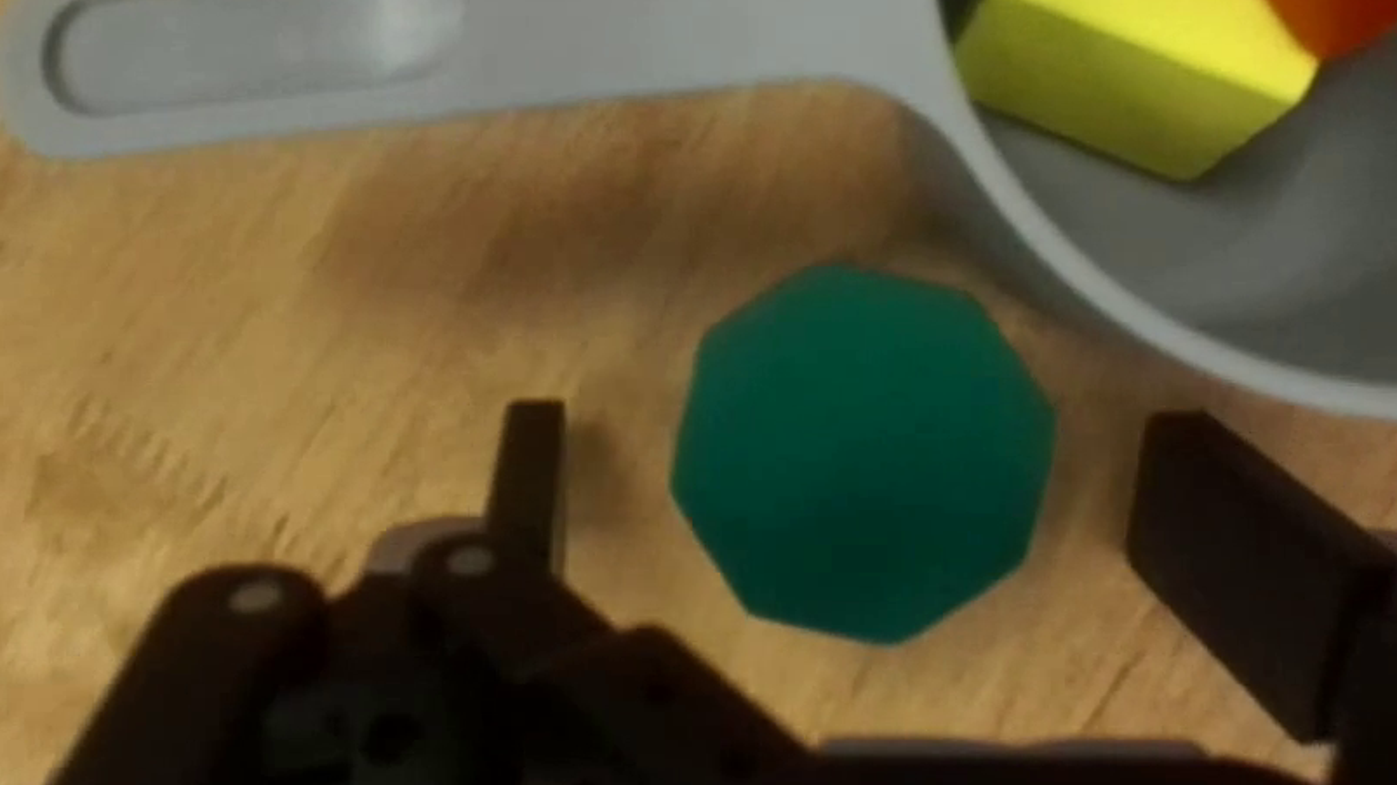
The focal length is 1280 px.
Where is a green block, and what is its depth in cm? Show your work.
Pixel: (867, 427)
Edges: (684, 416), (1043, 494)
Apparent size = √((1043 - 684)² + (494 - 416)²) = 367 px
Real size ≈ 3.7 cm
Distance = focal length · real size / apparent size = 1280 · 3.7 / 367 = 12.9 cm
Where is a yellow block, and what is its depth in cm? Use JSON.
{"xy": [1131, 49], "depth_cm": 13.1}
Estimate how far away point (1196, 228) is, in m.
0.162
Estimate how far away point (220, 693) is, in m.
0.099
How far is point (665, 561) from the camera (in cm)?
17.0
